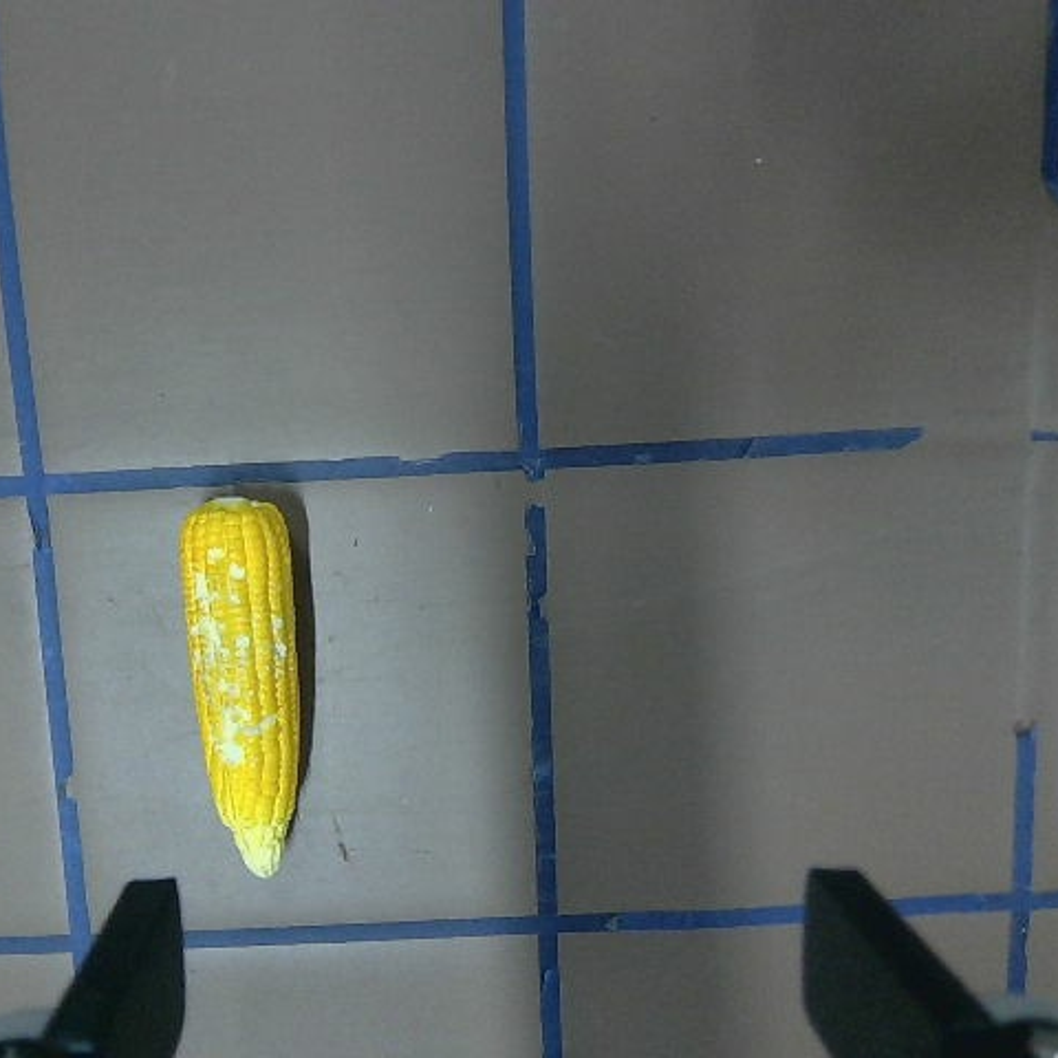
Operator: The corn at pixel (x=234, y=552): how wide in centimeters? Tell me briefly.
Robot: 4 centimeters
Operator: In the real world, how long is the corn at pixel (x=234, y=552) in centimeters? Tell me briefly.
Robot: It's about 18 centimeters long.
